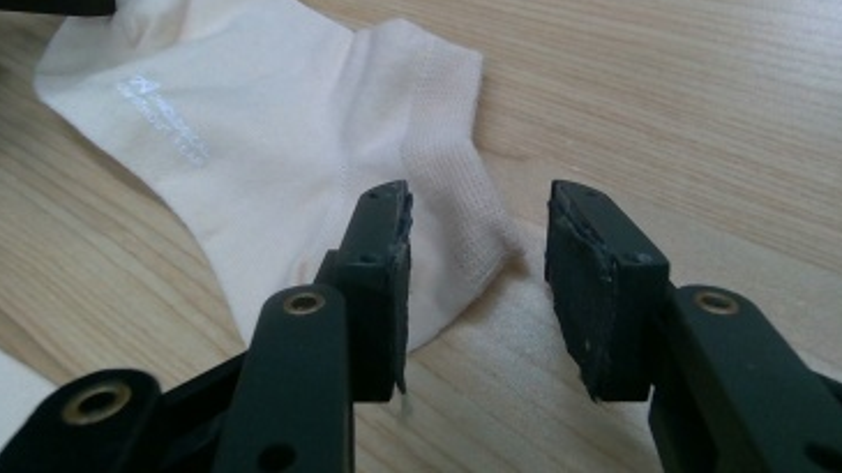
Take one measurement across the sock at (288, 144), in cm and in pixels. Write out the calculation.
Real span: about 8.7 cm
Edge pixels: (190, 228), (422, 31)
Span in pixels = sqrt((422 - 190)^2 + (228 - 31)^2) = 304 px
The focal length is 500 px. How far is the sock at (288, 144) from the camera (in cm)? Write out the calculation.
Depth = focal length * real span / span in pixels = 500 * 8.7 / 304 = 14.3 cm
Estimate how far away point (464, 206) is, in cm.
10.2
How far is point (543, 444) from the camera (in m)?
0.10
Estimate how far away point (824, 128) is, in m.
0.12
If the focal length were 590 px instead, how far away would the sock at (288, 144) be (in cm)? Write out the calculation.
Depth = focal length * real span / span in pixels = 590 * 8.7 / 304 = 16.9 cm
